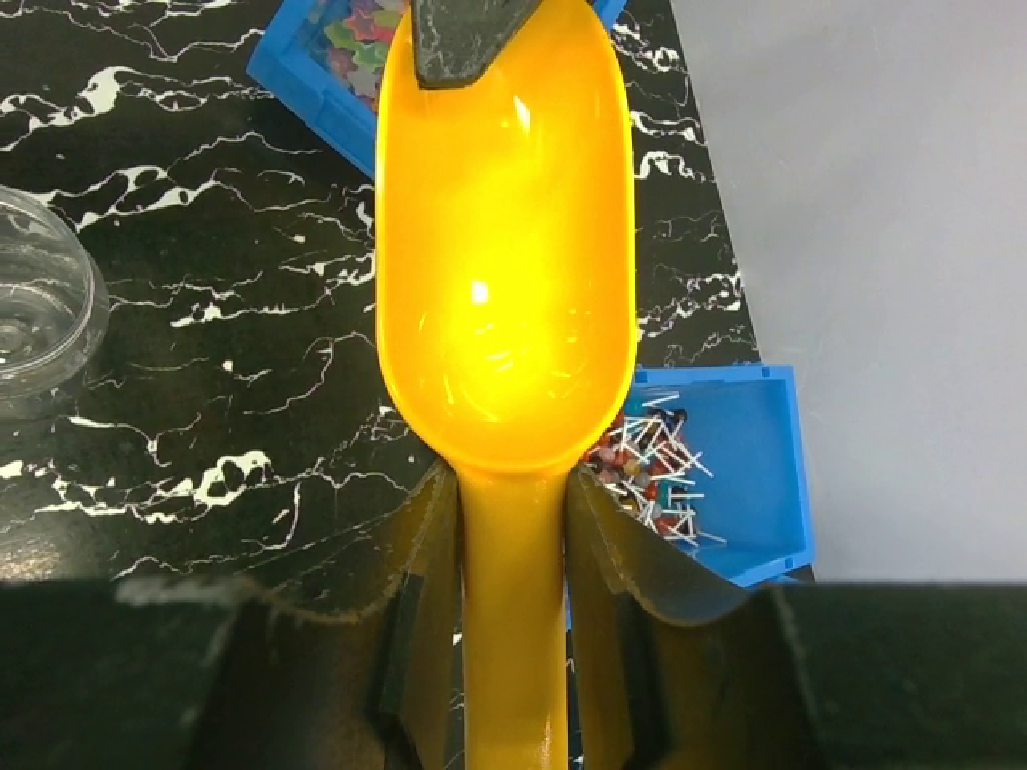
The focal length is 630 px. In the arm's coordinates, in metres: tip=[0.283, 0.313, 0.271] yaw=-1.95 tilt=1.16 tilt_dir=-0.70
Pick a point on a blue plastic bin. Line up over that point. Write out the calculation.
Blue plastic bin: pixel (283, 68)
Where the gripper would land: (512, 473)
Gap right in the picture ≈ -0.015 m
Gap up in the picture ≈ 0.227 m
Picture right, in the arm's axes = (cos(yaw), sin(yaw)) = (cos(-1.95), sin(-1.95)) = (-0.370, -0.929)
Picture up, in the arm's axes = (-sin(yaw), cos(yaw)) = (0.929, -0.370)
Move = gap right · picture right + gap up · picture up = -0.015 · (-0.370, -0.929) + 0.227 · (0.929, -0.370) = (0.216, -0.070) m
New position = tip + move = (0.283, 0.313) + (0.216, -0.070) = (0.499, 0.243) m
Distance to move = √(0.216² + (-0.070)²) = 0.227 m
Lined up to begin with (within 0.02 m)? 0.227 ≥ 0.02, so no
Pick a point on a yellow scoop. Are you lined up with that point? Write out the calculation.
Yellow scoop: pixel (507, 207)
Where the gripper would land: (512, 473)
Gap right in the picture ≈ -0.009 m
Gap up in the picture ≈ 0.061 m
Picture right, in the arm's axes = (cos(yaw), sin(yaw)) = (cos(-1.95), sin(-1.95)) = (-0.370, -0.929)
Picture up, in the arm's axes = (-sin(yaw), cos(yaw)) = (0.929, -0.370)
Move = gap right · picture right + gap up · picture up = -0.009 · (-0.370, -0.929) + 0.061 · (0.929, -0.370) = (0.060, -0.014) m
New position = tip + move = (0.283, 0.313) + (0.060, -0.014) = (0.343, 0.299) m
Distance to move = √(0.060² + (-0.014)²) = 0.062 m
Lined up (within 0.02 m)? 0.062 ≥ 0.02, so no
